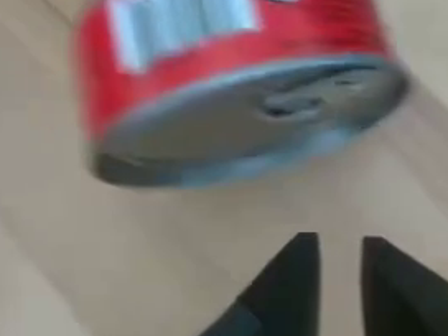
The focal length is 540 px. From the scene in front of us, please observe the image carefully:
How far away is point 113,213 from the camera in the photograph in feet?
0.642

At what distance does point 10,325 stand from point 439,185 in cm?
15.7

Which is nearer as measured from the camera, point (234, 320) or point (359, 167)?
point (234, 320)

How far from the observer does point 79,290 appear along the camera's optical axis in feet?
0.638

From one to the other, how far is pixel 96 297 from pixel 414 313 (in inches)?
5.64

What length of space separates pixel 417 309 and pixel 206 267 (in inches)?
4.76

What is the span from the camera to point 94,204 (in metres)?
0.198

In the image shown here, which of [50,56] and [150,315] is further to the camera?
[50,56]

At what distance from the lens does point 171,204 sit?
0.629 ft

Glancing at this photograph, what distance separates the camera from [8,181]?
205 mm

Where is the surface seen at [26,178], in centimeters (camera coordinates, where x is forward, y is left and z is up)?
(20.4, 7.0, -0.4)

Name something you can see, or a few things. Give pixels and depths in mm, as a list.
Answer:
- red-labelled can [234, 49]: 106 mm

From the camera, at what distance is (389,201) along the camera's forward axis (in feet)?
0.578

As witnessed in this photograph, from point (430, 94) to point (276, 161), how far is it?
5.9cm

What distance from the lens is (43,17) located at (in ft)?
0.694

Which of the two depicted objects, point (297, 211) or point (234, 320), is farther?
point (297, 211)

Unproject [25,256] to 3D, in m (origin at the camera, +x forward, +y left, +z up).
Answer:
(0.200, 0.069, -0.031)

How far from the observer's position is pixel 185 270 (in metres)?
0.188
